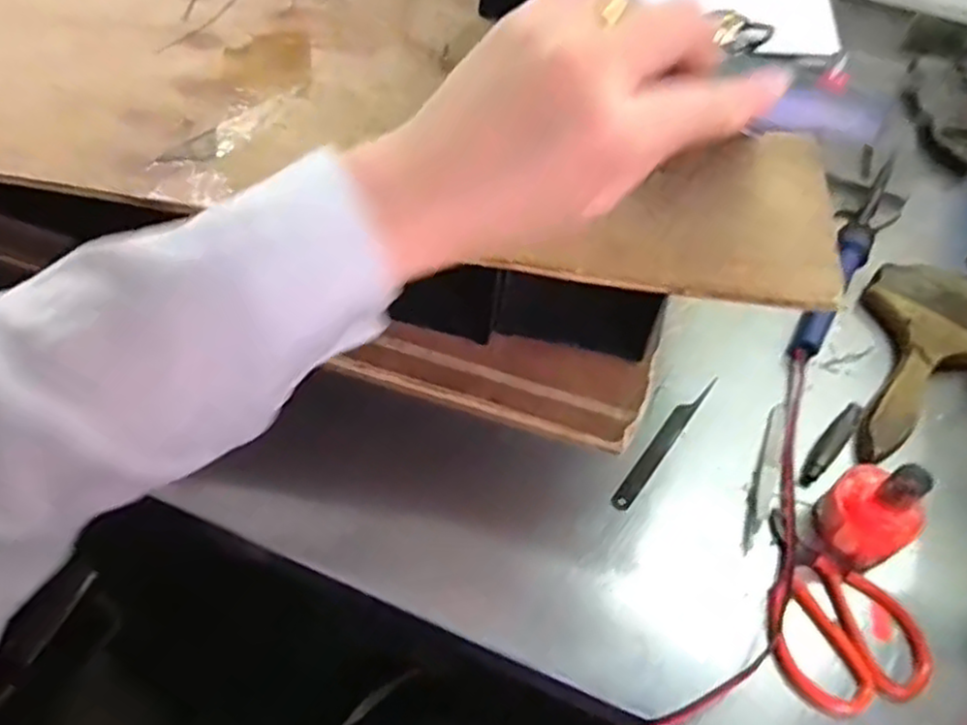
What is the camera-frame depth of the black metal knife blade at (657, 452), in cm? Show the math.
Edges: (714, 378), (620, 511)
Actual size across the line of sight: about 10.3 cm
Size in the image = sqrt((714 - 620)^2 + (511 - 378)^2) = 163 px
Focal length: about 730 px
Depth = focal length * actual size / size in the image = 730 * 10.3 / 163 = 46.1 cm
